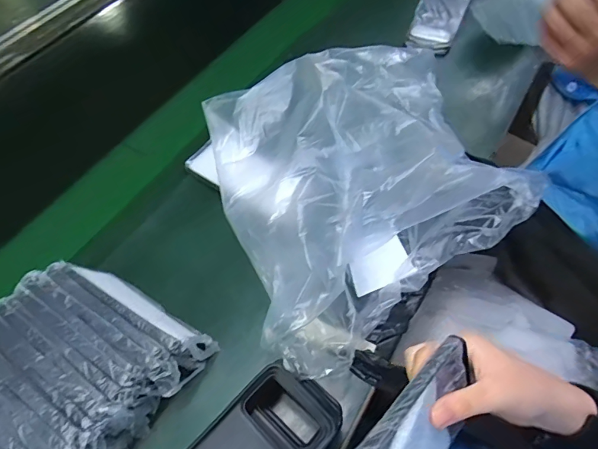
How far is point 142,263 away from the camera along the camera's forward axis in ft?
1.694

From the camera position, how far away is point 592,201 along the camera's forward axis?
71.5cm

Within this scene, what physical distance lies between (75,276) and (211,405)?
0.636ft

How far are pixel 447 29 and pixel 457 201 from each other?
457mm

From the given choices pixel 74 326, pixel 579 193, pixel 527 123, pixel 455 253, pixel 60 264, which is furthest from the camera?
pixel 527 123

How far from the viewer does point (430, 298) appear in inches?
28.66

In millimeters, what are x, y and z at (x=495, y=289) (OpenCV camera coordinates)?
(351, 116, 739)

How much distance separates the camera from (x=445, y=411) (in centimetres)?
29.3

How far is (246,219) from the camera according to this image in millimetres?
468

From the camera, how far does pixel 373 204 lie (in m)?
0.414

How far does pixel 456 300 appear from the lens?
0.716 metres

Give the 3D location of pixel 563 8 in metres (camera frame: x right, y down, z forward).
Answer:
(0.301, -0.245, 0.471)

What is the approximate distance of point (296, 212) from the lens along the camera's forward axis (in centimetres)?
42.3

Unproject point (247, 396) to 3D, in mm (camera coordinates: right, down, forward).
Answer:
(-45, 148, 357)

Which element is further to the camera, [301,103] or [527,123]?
[527,123]

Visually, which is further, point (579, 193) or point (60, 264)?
point (579, 193)

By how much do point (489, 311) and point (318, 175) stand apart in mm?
431

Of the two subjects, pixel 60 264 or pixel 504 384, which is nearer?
pixel 504 384

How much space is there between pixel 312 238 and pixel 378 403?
7.20 inches

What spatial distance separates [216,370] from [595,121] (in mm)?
783

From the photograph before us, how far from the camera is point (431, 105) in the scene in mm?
558

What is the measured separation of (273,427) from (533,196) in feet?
1.220

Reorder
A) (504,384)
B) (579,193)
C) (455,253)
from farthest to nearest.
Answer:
(579,193) > (455,253) > (504,384)
